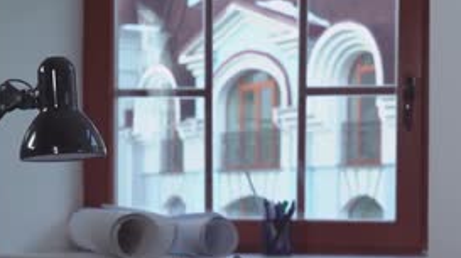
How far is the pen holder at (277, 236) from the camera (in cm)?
322.9
